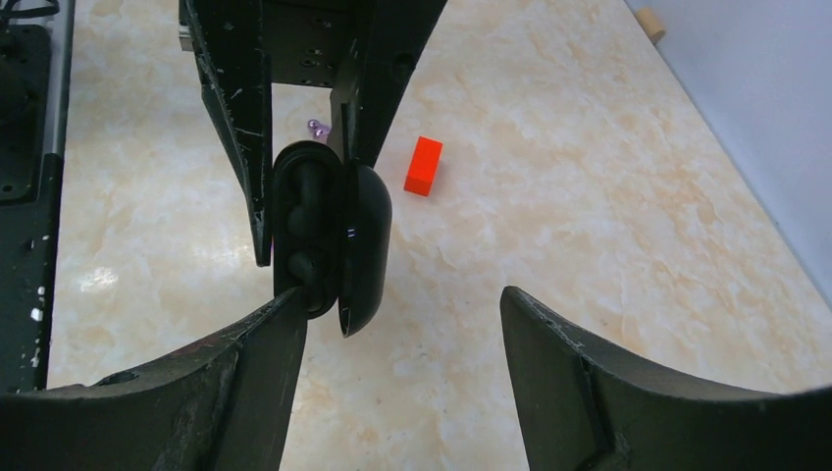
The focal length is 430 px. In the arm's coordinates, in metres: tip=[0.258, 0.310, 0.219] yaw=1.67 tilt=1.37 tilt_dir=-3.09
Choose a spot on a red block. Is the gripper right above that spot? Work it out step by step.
Red block: at (422, 164)
Going straight down, the gripper lands at: (354, 388)
Gap right in the image ≈ 0.048 m
Gap up in the image ≈ 0.197 m
Image right, in the arm's axes = (cos(yaw), sin(yaw)) = (cos(1.67), sin(1.67)) = (-0.099, 0.995)
Image up, in the arm's axes = (-sin(yaw), cos(yaw)) = (-0.995, -0.099)
Move = gap right × image right + gap up × image up = 0.048 × (-0.099, 0.995) + 0.197 × (-0.995, -0.099) = (-0.201, 0.028) m
Goal = tip + move = (0.258, 0.310) + (-0.201, 0.028) = (0.057, 0.338) m
Length of the move = √((-0.201)² + 0.028²) = 0.203 m
Lined up (within 0.02 m)? 0.203 ≥ 0.02, so no
